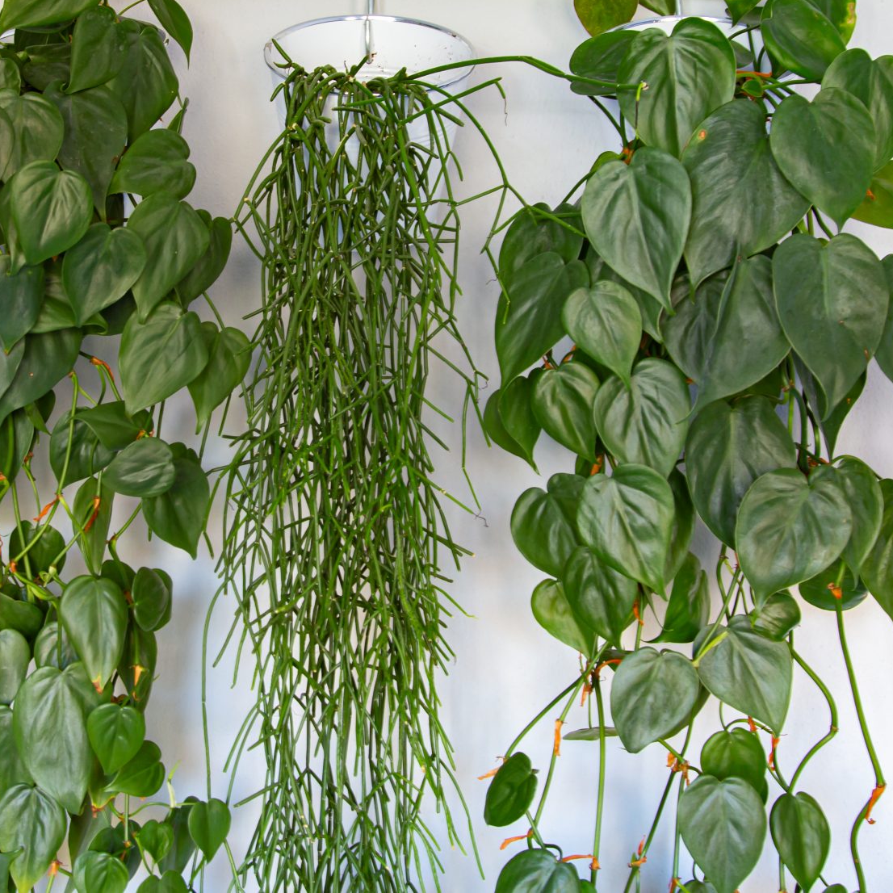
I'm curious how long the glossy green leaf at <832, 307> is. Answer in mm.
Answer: The physical length of the glossy green leaf at <832, 307> comes to roughly 105 millimetres.
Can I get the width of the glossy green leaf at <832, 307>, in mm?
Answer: The width of the glossy green leaf at <832, 307> is 74 millimetres.
